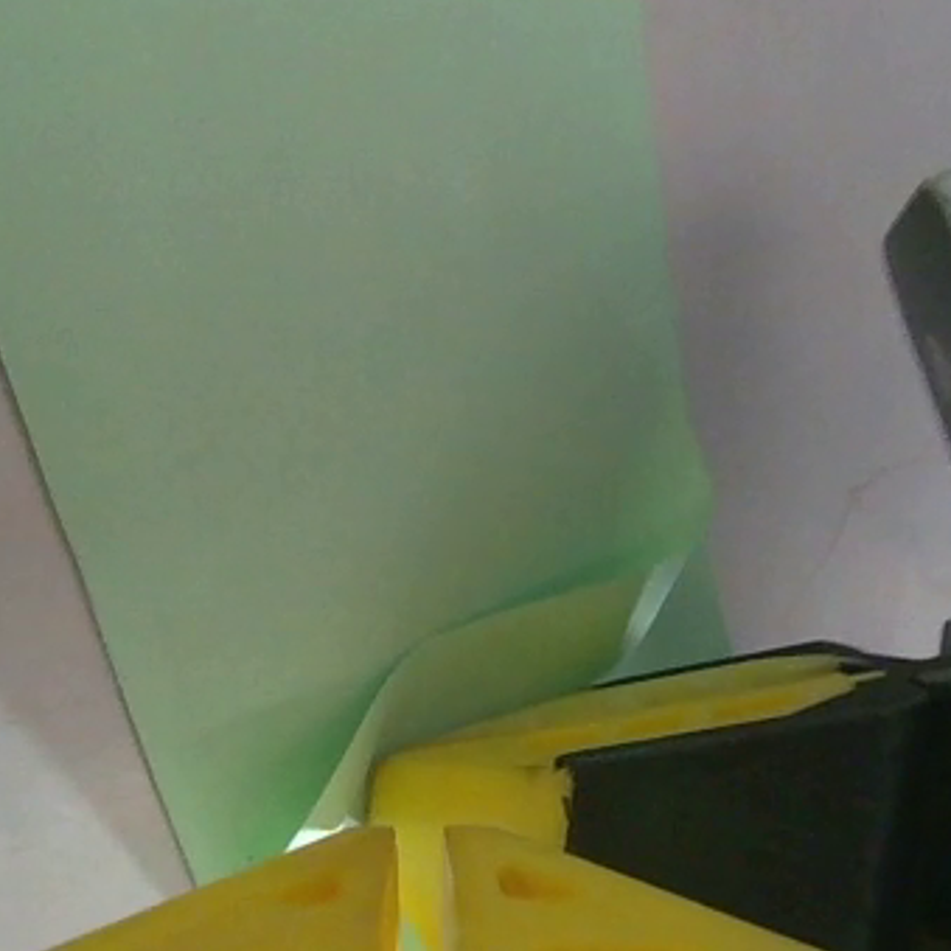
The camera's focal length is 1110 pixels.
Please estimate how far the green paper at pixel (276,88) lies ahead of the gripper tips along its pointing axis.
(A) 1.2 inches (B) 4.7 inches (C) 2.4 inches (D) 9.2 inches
C
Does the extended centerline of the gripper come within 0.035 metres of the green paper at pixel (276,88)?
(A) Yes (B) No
B
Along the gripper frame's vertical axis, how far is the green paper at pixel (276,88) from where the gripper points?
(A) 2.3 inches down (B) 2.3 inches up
B
